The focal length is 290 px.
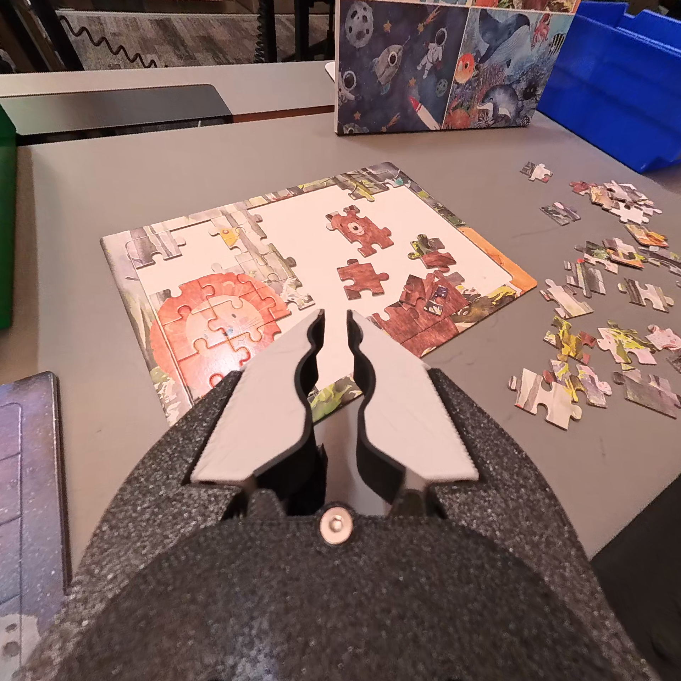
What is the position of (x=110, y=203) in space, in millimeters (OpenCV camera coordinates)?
(-203, -121, 252)

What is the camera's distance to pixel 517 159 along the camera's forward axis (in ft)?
1.219

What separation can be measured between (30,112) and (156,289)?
1.022 feet

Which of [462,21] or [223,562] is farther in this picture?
[462,21]

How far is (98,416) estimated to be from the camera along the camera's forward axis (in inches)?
6.36

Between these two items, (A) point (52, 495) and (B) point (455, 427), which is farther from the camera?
(A) point (52, 495)

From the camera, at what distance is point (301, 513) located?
0.148m

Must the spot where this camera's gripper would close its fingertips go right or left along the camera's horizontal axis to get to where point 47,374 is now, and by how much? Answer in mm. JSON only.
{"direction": "left", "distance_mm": 170}

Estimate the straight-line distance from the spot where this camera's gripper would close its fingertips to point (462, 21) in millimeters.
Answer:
398

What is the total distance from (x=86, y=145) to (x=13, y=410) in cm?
28.6

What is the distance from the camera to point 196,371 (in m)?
0.181

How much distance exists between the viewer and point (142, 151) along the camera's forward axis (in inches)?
11.67

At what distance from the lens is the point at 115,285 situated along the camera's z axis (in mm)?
208

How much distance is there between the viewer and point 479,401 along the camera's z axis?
0.622 feet

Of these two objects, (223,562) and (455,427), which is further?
(455,427)

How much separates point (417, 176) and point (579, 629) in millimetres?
370

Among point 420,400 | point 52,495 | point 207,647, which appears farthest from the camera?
point 52,495

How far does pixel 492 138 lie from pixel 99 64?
2.789 m

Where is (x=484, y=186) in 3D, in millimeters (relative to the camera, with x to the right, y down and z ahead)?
(166, -177, 328)

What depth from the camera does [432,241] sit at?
26.8cm

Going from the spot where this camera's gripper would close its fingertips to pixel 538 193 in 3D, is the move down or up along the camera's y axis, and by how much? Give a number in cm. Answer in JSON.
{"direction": "up", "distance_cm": 15.6}

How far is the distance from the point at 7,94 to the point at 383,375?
21.37 inches

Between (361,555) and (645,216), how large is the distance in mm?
483

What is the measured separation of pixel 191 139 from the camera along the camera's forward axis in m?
0.318

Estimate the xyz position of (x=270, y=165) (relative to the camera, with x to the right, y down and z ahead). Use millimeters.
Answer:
(-75, -189, 308)

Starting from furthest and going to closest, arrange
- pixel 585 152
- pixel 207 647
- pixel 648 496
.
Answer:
pixel 585 152, pixel 648 496, pixel 207 647

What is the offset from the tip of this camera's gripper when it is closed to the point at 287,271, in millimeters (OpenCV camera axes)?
(-43, -42, 79)
